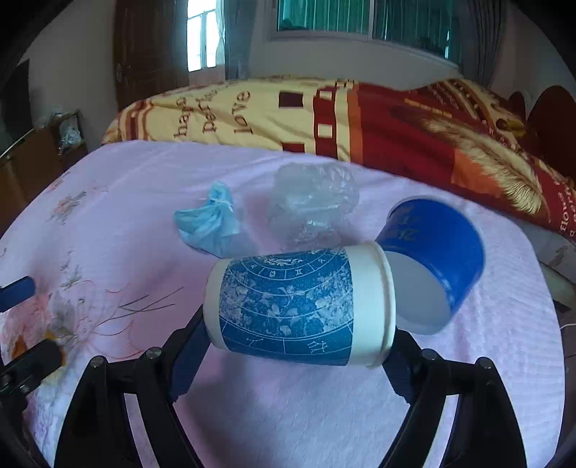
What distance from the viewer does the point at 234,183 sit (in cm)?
26.8

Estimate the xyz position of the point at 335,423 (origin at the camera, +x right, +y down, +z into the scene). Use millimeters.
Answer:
(26, 98, 94)

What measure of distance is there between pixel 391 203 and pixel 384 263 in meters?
0.18

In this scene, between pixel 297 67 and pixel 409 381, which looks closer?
pixel 409 381

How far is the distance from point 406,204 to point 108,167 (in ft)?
1.80

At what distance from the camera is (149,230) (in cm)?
20.5

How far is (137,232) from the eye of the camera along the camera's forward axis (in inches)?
7.99

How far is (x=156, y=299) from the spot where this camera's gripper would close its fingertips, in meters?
0.11

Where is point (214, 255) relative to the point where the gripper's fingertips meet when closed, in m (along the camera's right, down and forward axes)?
(-0.065, -0.031, 0.051)

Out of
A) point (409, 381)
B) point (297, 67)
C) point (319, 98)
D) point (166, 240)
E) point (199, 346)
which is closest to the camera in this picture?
point (409, 381)

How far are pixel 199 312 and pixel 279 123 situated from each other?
1.153 feet

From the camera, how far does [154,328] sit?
0.433ft

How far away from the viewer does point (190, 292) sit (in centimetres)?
15.6

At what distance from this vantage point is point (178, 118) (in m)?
0.41

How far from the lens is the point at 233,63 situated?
1.30 meters

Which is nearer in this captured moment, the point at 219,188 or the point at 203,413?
the point at 203,413

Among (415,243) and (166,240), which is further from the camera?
(166,240)

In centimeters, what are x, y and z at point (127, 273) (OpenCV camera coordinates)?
(-15.1, 2.3, 16.4)

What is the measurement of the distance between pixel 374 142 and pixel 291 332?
327mm

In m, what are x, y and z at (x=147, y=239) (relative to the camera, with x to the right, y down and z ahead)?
(-0.149, -0.010, 0.196)

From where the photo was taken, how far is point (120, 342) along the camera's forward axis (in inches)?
4.68

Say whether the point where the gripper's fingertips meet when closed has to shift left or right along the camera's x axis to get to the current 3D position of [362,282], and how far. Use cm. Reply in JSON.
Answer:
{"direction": "right", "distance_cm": 2.9}

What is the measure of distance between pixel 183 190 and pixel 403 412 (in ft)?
1.05

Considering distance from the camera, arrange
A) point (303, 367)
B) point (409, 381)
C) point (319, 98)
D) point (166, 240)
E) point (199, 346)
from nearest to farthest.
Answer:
point (409, 381)
point (199, 346)
point (303, 367)
point (166, 240)
point (319, 98)

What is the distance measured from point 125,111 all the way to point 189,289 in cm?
76.5

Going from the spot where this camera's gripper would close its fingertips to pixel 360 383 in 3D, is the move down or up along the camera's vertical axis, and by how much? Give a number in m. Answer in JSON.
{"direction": "down", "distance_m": 0.045}

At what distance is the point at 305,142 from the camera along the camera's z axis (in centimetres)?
34.6
